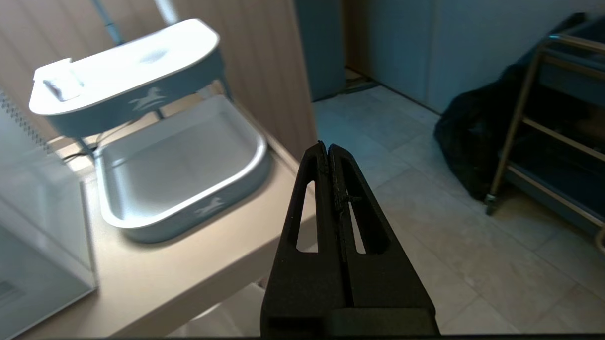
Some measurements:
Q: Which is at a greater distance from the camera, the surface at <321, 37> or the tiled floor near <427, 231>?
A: The surface at <321, 37>
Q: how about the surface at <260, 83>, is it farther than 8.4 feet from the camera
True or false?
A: False
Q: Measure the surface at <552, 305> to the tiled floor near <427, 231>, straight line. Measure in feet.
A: Around 1.8 feet
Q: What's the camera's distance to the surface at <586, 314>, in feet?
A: Around 4.2 feet
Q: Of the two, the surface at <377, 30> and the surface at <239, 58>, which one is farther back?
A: The surface at <377, 30>
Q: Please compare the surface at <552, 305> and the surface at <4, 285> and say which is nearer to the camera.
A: The surface at <4, 285>
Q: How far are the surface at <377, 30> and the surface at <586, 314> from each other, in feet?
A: Around 6.5 feet
